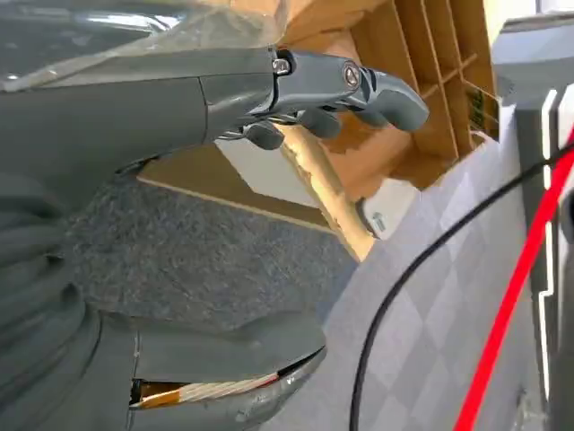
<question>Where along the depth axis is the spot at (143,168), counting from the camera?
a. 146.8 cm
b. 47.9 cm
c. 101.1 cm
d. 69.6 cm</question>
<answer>c</answer>
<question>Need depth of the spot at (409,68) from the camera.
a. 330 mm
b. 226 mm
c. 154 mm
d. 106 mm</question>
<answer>a</answer>
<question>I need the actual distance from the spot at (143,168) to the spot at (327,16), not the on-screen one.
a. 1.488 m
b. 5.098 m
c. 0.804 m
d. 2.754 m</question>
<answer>c</answer>
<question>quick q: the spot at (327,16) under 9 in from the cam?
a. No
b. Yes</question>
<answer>a</answer>
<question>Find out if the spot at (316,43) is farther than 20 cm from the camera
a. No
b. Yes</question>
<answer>b</answer>
